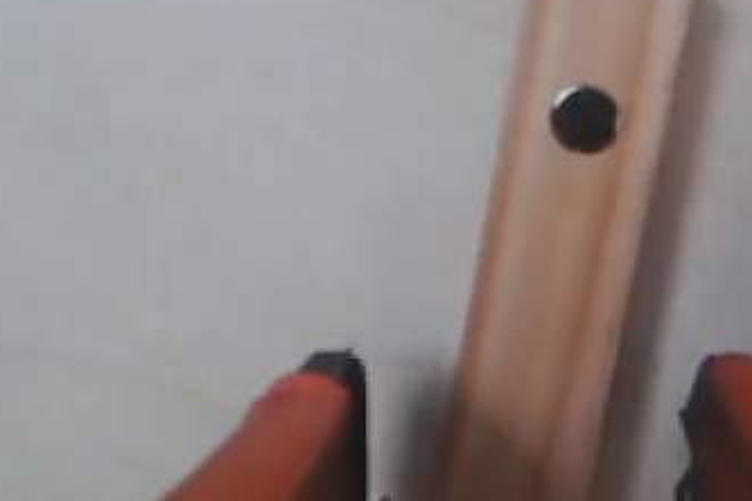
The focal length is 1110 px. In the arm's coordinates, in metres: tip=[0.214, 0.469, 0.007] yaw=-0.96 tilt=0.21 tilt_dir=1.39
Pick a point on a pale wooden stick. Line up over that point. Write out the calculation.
Pale wooden stick: at (576, 206)
Going straight down, the gripper lands at: (541, 417)
Offset right in the image ≈ 0.004 m
Offset up in the image ≈ 0.024 m
Image right, in the arm's axes = (cos(yaw), sin(yaw)) = (cos(-0.96), sin(-0.96)) = (0.574, -0.819)
Image up, in the arm's axes = (-sin(yaw), cos(yaw)) = (0.819, 0.574)
Move = offset right · image right + offset up · image up = 0.004 · (0.574, -0.819) + 0.024 · (0.819, 0.574) = (0.022, 0.011) m
Goal = tip + move = (0.214, 0.469) + (0.022, 0.011) = (0.236, 0.480) m
Distance to move = √(0.022² + 0.011²) = 0.025 m
Lined up before the move (within 0.02 m)? 0.025 ≥ 0.02, so no
